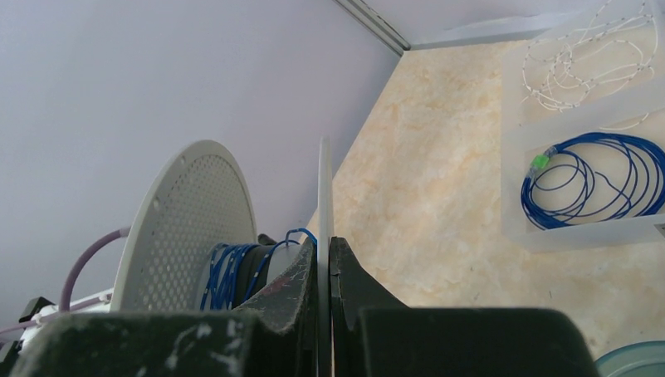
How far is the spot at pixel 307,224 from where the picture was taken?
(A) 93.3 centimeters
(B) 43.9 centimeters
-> (A) 93.3 centimeters
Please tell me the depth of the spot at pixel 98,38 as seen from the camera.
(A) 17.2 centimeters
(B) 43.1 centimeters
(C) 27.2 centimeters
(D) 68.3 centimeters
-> (D) 68.3 centimeters
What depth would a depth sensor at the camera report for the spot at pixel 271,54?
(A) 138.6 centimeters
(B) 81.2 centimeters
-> (B) 81.2 centimeters
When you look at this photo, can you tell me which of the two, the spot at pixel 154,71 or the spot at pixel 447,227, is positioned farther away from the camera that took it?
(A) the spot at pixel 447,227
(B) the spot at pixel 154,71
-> (B) the spot at pixel 154,71
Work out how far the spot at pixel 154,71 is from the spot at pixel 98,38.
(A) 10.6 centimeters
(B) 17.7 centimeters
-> (A) 10.6 centimeters
